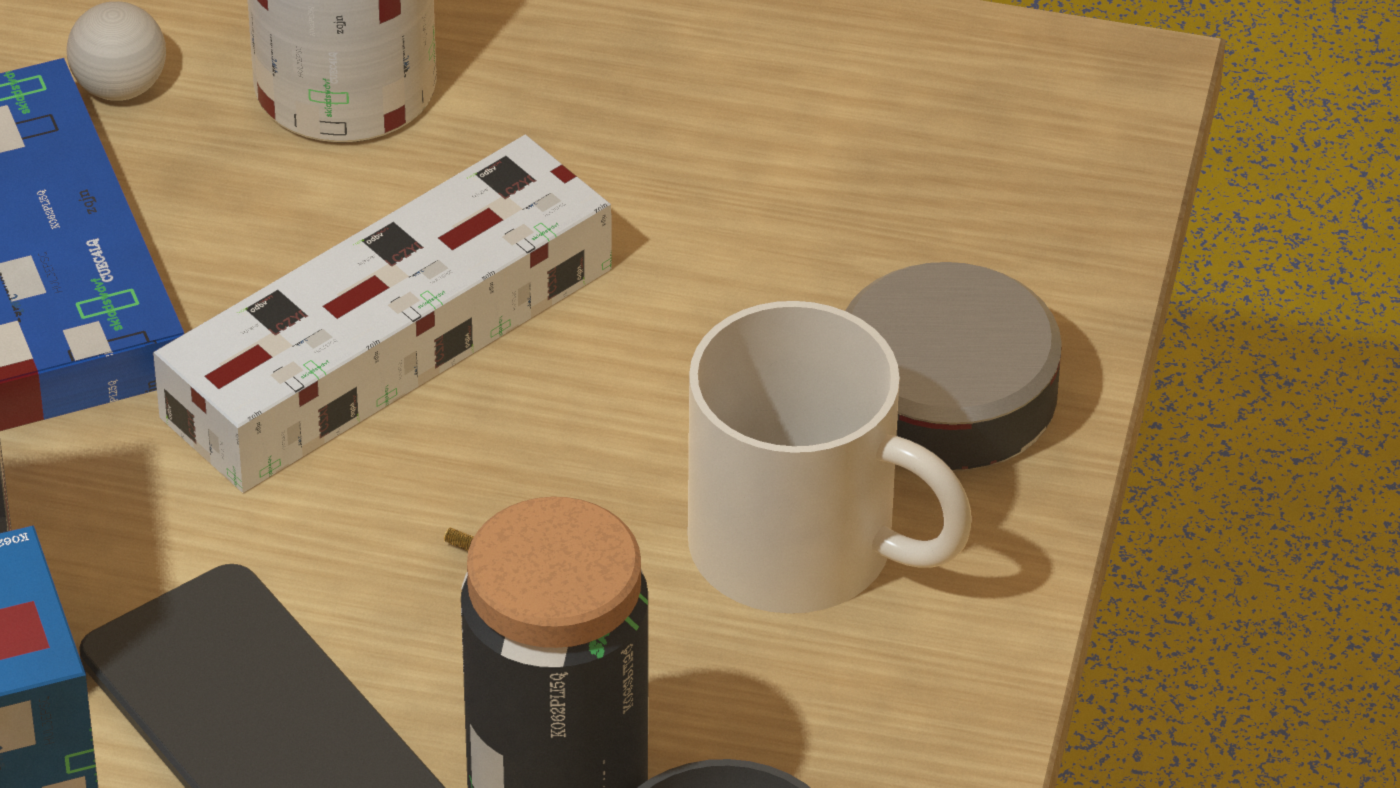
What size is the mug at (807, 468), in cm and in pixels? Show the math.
Real span ≈ 11.4 cm
Endpoints: (747, 309), (855, 595)
Span in pixels = √((855 − 747)² + (595 − 309)²) = 306 px
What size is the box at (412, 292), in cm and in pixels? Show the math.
Real span ≈ 18.8 cm
Endpoints: (178, 434), (588, 186)
Span in pixels = √((588 − 178)² + (434 − 186)²) = 479 px
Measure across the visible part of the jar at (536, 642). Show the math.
Real span ≈ 6.4 cm
Endpoints: (462, 642), (648, 642)
Span in pixels = 648 − 462 = 186 px
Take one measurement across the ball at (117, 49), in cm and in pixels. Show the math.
Real span ≈ 3.9 cm
Endpoints: (72, 72), (159, 29)
Span in pixels = √((159 − 72)² + (72 − 29)²) = 97 px
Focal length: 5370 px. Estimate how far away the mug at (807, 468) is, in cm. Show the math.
Distance = focal length × real span ÷ span in pixels = 5370 × 11.4 ÷ 306 = 200.1 cm
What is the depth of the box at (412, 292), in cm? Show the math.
Distance = focal length × real span ÷ span in pixels = 5370 × 18.8 ÷ 479 = 210.8 cm
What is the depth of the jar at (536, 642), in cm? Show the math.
Distance = focal length × real span ÷ span in pixels = 5370 × 6.4 ÷ 186 = 184.8 cm
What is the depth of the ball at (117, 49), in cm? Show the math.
Distance = focal length × real span ÷ span in pixels = 5370 × 3.9 ÷ 97 = 215.9 cm
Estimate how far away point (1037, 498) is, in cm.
202.6
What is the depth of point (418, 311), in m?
2.039
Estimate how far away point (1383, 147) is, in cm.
303.7
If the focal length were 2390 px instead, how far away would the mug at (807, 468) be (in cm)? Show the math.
Distance = focal length × real span ÷ span in pixels = 2390 × 11.4 ÷ 306 = 89.0 cm
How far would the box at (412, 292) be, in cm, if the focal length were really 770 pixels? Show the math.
Distance = focal length × real span ÷ span in pixels = 770 × 18.8 ÷ 479 = 30.2 cm
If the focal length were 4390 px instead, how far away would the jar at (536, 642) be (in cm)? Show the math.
Distance = focal length × real span ÷ span in pixels = 4390 × 6.4 ÷ 186 = 151.1 cm
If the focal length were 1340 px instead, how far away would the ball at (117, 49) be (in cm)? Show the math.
Distance = focal length × real span ÷ span in pixels = 1340 × 3.9 ÷ 97 = 53.9 cm
